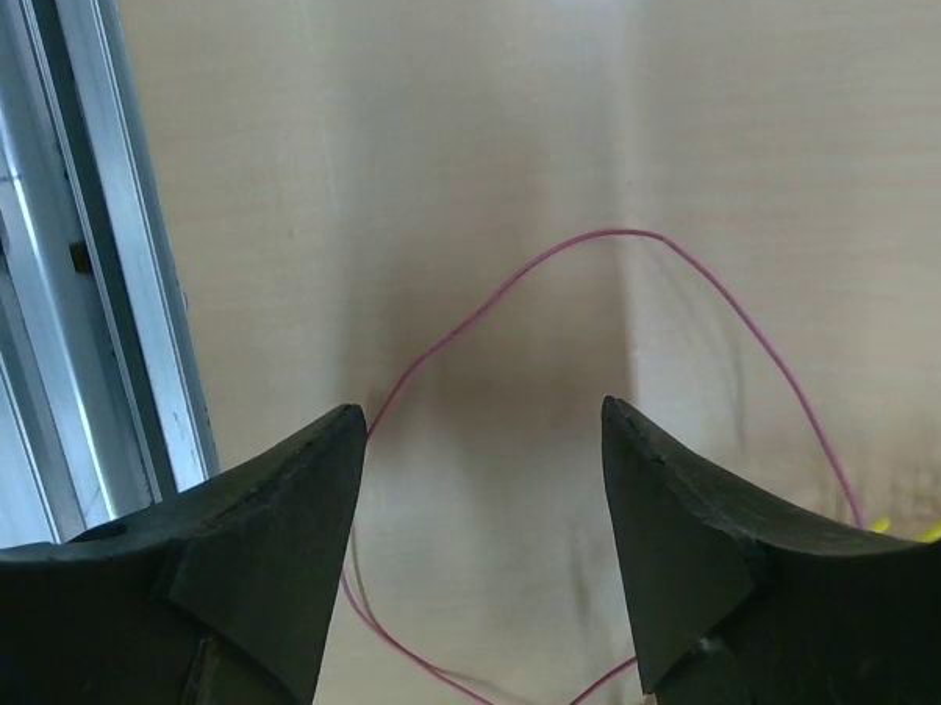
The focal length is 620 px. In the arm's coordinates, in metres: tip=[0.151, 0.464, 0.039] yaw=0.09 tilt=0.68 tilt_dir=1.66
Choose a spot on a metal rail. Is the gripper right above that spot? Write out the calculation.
Metal rail: at (94, 268)
Going straight down, the gripper lands at: (483, 399)
Error right in the picture: about -0.097 m
Error up in the picture: about 0.035 m
Picture right, in the arm's axes = (cos(yaw), sin(yaw)) = (cos(0.09), sin(0.09)) = (0.996, 0.090)
Picture up, in the arm's axes = (-sin(yaw), cos(yaw)) = (-0.090, 0.996)
Move = error right * picture right + error up * picture up = -0.097 * (0.996, 0.090) + 0.035 * (-0.090, 0.996) = (-0.100, 0.026) m
Goal = tip + move = (0.151, 0.464) + (-0.100, 0.026) = (0.051, 0.490) m
Length of the move = sqrt((-0.100)^2 + 0.026^2) = 0.103 m
Lined up (within 0.02 m)? 0.103 >= 0.02, so no
